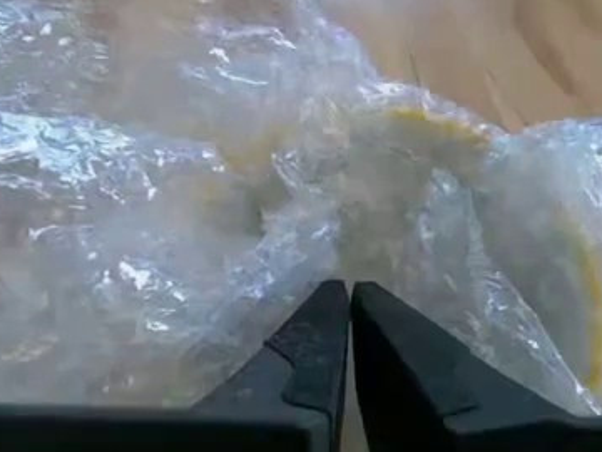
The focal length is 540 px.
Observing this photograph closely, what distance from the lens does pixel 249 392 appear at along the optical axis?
6.3 cm

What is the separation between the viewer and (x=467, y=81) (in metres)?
0.263

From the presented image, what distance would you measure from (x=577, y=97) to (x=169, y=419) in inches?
10.82

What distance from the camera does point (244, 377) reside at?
0.067 metres

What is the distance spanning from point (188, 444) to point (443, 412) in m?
0.033

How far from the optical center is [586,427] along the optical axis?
35 mm

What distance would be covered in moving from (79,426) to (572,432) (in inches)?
1.26

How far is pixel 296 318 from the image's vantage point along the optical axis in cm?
8.5

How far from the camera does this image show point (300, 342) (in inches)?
3.02

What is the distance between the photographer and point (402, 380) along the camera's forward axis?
0.070 metres

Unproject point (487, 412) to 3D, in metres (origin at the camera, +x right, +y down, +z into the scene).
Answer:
(0.020, 0.020, 0.058)

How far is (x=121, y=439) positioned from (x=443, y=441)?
0.035 m

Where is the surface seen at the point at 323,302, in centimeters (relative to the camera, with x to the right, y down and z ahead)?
(0.4, 1.3, 9.3)

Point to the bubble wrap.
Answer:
(96, 193)

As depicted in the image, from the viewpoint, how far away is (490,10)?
28.9cm
